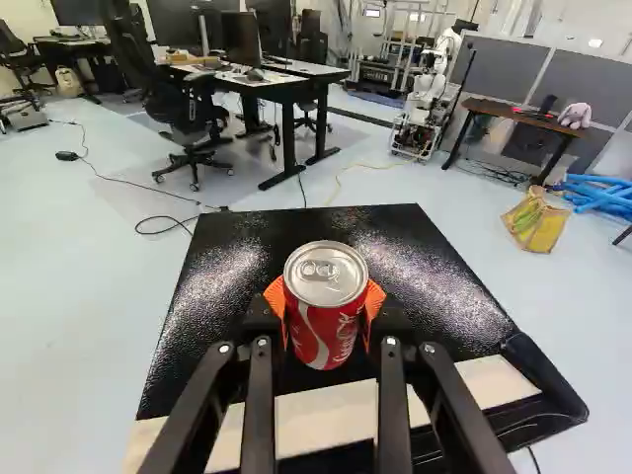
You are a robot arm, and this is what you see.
depth excess of point (466, 294) over the red drink can located at (324, 326): 0.21 m
point (228, 104) depth beyond point (471, 162): 1.00 m
measured depth of point (581, 454): 0.85 m
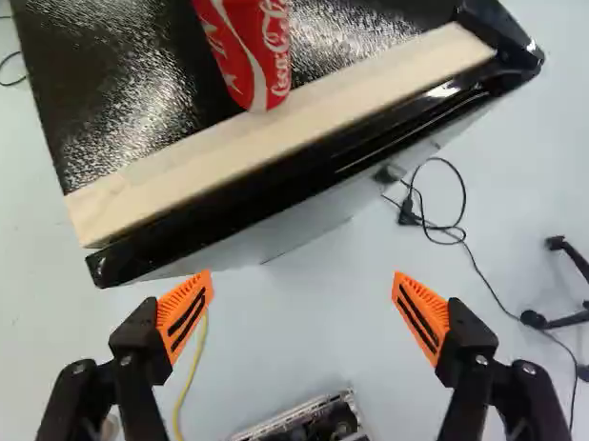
depth excess of the pale strip located at (284, 129) over the red drink can located at (247, 43): 0.06 m
point (425, 215) depth beyond point (193, 97): 0.80 m
measured depth of point (358, 371): 0.89 m
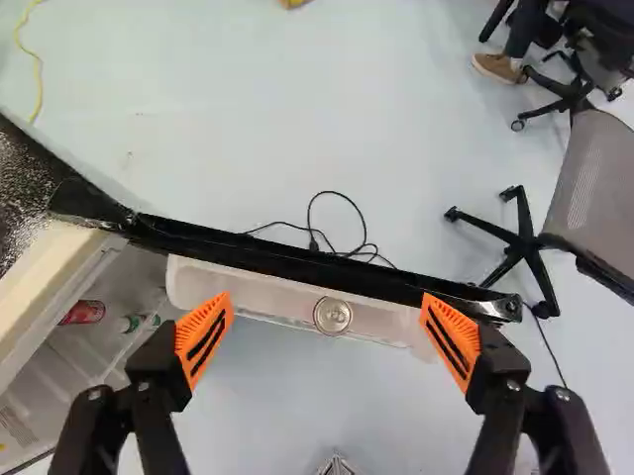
depth excess of point (242, 93) over the can located at (332, 315): 0.97 m
measured depth of the office chair located at (525, 242): 0.99 m
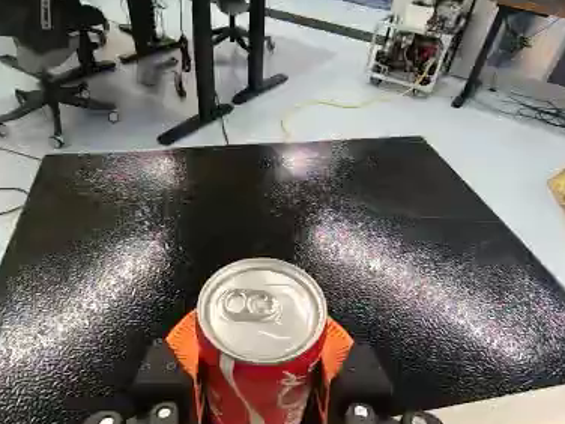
measured depth of point (235, 140): 2.11 m
